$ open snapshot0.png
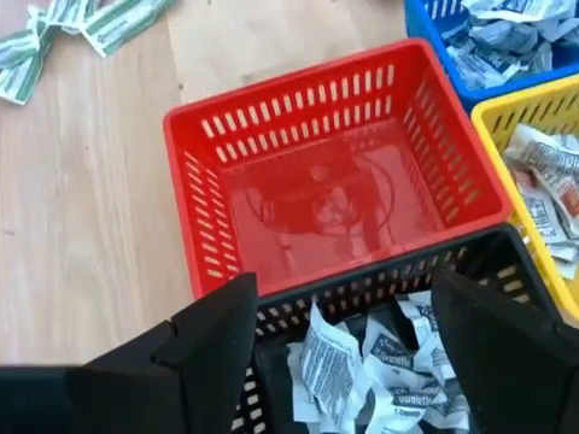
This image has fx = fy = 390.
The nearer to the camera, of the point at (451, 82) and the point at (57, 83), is the point at (451, 82).
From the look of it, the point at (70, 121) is 296 mm from the camera.
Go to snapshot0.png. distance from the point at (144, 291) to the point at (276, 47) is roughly 198 mm
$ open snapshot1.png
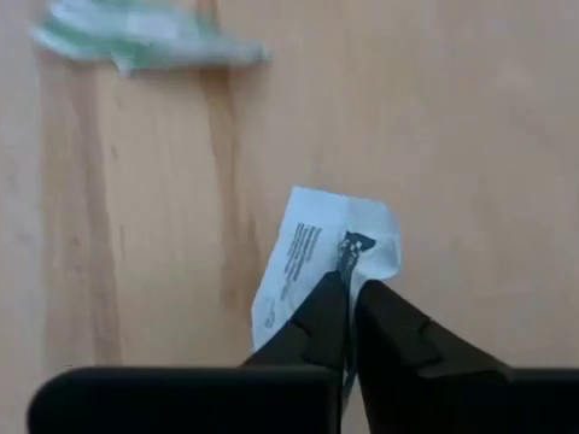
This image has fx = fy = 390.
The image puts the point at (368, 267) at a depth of 112 mm.
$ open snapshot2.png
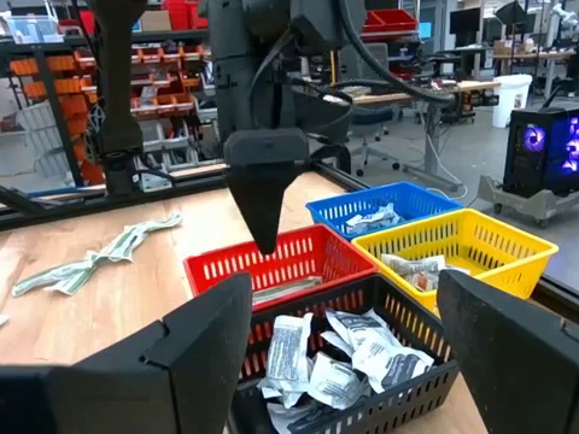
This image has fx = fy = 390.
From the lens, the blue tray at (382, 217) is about 445 mm away.
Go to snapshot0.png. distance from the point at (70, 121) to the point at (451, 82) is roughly 265 mm
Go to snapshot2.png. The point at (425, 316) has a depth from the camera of 274 mm.
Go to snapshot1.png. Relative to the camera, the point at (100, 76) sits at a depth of 141 mm.
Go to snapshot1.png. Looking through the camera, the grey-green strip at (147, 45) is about 140 mm away.
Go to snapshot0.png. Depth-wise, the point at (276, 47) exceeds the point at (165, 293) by 54 mm.
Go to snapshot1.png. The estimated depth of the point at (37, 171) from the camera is 135 mm.
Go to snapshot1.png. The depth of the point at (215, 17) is 144 mm.
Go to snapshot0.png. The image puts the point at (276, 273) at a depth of 233 mm.
